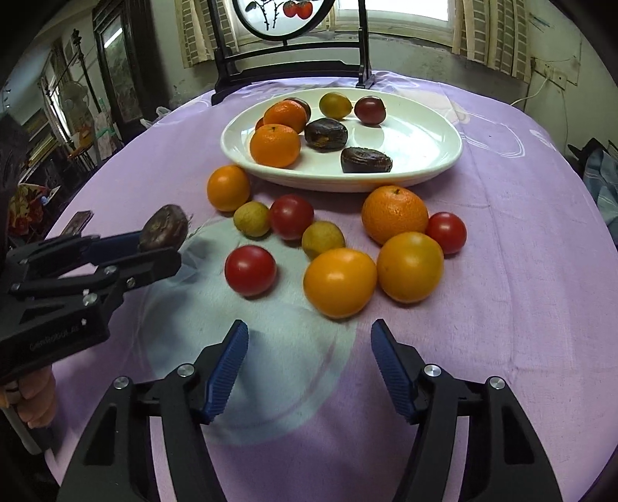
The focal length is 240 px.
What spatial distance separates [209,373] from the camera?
0.074 meters

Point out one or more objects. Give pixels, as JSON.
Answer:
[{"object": "bright window", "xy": [390, 15]}]

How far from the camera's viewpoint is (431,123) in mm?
225

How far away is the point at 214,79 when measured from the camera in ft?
3.266

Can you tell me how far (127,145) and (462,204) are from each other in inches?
23.86

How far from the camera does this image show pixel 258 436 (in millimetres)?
94

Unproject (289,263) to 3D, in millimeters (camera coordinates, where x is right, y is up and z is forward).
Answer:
(-14, 0, 155)

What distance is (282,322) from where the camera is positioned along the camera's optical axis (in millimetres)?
131

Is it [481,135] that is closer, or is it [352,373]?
[352,373]

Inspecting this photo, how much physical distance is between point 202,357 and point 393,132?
285mm

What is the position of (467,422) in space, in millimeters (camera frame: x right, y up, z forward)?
(81, -83, 82)

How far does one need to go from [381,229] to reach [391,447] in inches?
4.73

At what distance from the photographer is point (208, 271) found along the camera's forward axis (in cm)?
15.8

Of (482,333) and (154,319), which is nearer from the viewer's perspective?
(482,333)

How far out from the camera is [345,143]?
21.7 cm

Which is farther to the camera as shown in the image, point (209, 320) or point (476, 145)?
point (476, 145)

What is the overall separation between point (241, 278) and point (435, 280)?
104 mm

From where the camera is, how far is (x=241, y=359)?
104mm
